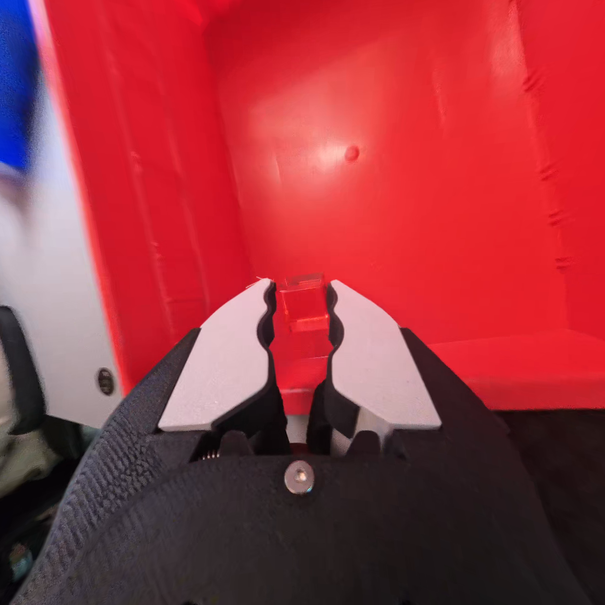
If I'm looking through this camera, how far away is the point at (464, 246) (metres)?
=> Looks like 0.149 metres.
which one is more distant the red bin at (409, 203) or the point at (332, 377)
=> The farther one is the red bin at (409, 203).
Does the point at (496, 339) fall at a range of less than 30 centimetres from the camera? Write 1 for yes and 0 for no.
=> 1
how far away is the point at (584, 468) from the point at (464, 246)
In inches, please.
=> The distance is about 4.9 inches.
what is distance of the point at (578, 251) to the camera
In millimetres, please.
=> 123 millimetres or so.
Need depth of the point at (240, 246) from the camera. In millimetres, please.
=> It's 196 millimetres away.
